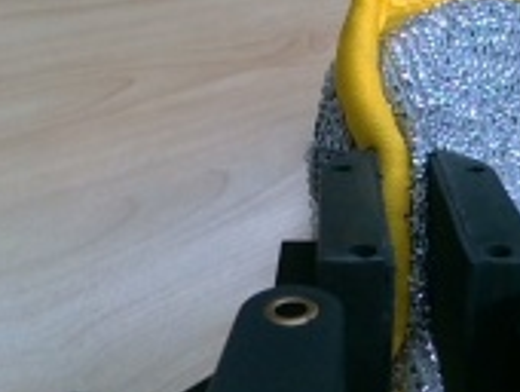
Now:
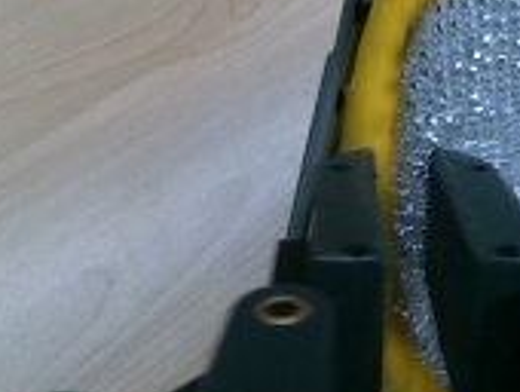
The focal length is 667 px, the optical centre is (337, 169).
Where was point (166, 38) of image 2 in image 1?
[269, 53]
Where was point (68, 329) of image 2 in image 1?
[197, 202]
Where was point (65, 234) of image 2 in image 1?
[198, 148]
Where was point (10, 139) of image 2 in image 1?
[167, 86]
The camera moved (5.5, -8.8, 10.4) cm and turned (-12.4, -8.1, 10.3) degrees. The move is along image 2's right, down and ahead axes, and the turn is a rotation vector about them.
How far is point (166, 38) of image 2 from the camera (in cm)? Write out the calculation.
Same point in image 1: (269, 53)
Lens distortion: small
Corrected for the turn = (269, 53) rotated by (12.4, 8.1, -10.3) degrees = (328, -96)
Parallax in x = 328 - 166 = 162 px
Pixels from centre = 328 - 337 = -9 px
Depth = (focal length · move right - pixels from centre · move ahead) / parallax = (667 · 5.5 - (-9) · 10.4) / 162 = (3668.5 - (-93.6)) / 162 = 3762.1 / 162 = 23.2 cm
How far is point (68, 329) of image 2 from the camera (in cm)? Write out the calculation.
Same point in image 1: (197, 202)
Lens distortion: small
Corrected for the turn = (197, 202) rotated by (12.4, 8.1, -10.3) degrees = (287, 74)
Parallax in y = 74 - 329 = -255 px
Pixels from centre = 74 - 169 = -95 px
Depth = (focal length · move down - pixels from centre · move ahead) / parallax = (667 · (-8.8) - (-95) · 10.4) / (-255) = (-5869.6 - (-988)) / (-255) = -4881.6 / (-255) = 19.1 cm
